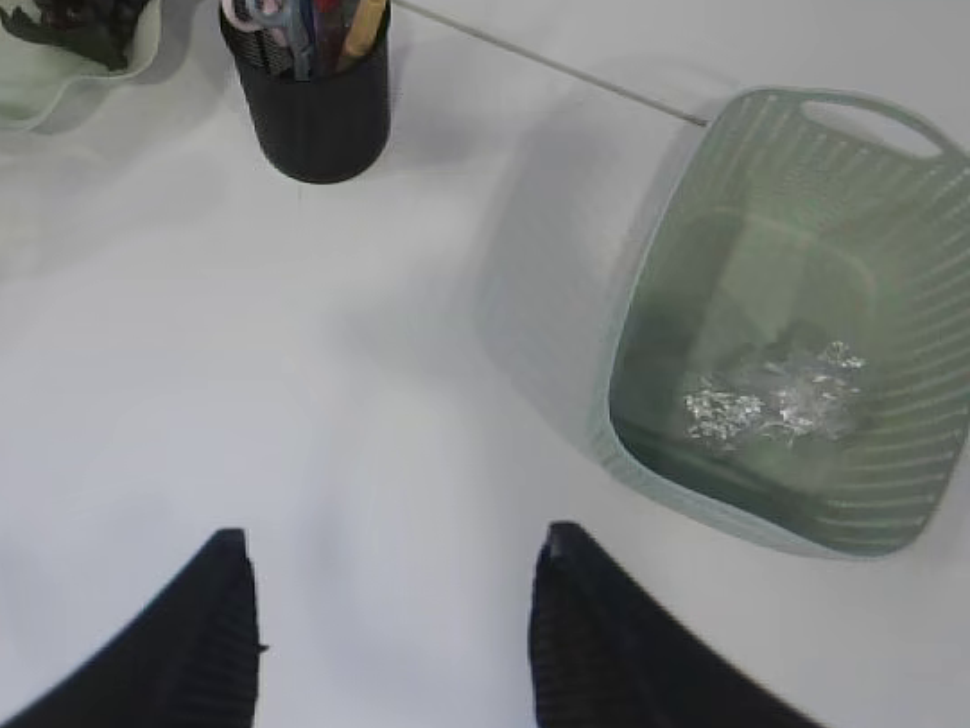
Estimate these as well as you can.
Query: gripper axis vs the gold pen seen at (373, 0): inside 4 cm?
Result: No
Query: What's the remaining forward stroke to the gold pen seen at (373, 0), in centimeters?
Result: 33.6
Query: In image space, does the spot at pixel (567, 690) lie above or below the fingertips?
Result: Below
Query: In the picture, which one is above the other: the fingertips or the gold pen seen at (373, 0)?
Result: The gold pen seen at (373, 0)
